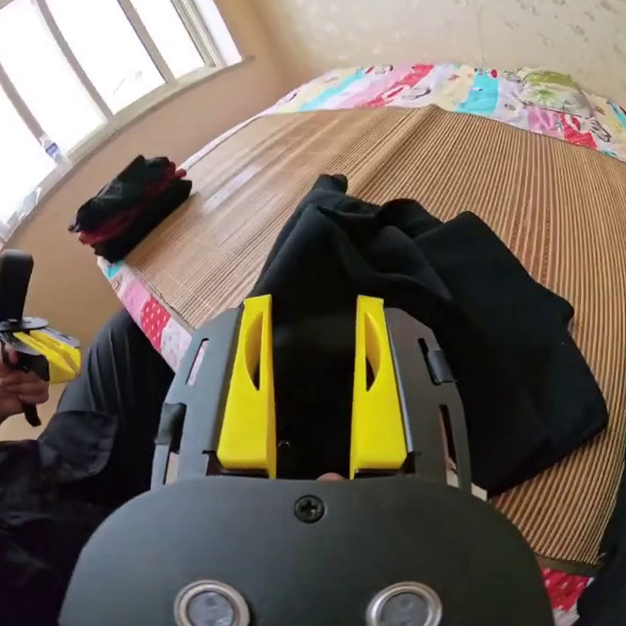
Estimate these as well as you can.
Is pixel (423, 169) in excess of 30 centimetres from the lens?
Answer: Yes.
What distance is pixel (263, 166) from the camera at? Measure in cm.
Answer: 64.4 centimetres.
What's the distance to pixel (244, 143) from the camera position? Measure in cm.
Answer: 81.0 centimetres.
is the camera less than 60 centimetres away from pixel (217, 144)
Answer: No.
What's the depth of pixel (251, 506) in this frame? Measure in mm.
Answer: 45 millimetres.
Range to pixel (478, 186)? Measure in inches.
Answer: 15.1 inches.
